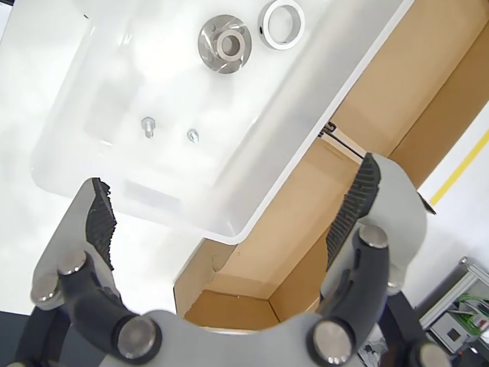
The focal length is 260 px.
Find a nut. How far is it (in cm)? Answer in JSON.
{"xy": [192, 134], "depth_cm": 30.1}
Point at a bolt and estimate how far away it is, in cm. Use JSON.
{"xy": [149, 125], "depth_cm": 28.2}
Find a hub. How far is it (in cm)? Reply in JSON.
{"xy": [224, 43], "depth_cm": 25.5}
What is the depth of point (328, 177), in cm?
40.0
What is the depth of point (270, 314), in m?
0.468
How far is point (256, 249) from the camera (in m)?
0.425
